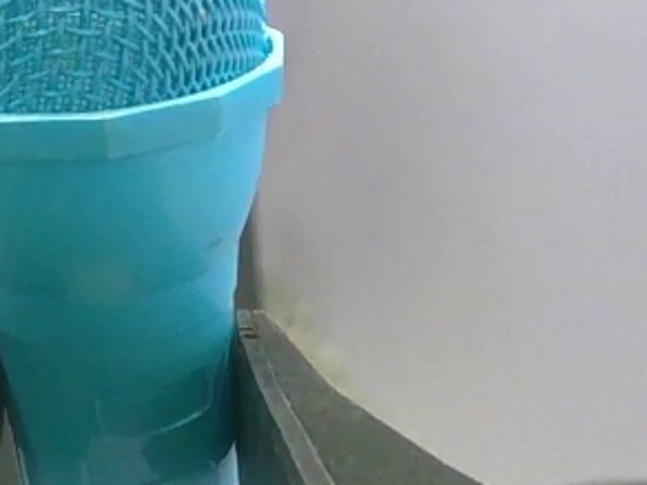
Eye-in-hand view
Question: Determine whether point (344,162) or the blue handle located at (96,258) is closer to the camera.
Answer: The blue handle located at (96,258).

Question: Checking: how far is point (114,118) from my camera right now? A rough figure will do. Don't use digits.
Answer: Four inches.

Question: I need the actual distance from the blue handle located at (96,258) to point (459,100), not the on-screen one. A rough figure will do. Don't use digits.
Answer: Twenty-nine inches.

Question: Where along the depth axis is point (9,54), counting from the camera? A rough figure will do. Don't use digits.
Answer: Four inches.

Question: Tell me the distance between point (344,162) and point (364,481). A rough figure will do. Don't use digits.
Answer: Thirty-four inches.

